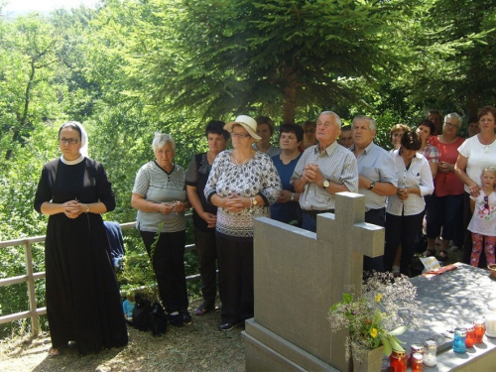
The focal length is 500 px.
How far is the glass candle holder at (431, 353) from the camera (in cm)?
350.0
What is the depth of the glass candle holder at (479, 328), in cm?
384.2
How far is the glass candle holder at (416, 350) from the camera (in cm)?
344.9
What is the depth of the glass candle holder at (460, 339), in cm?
371.9
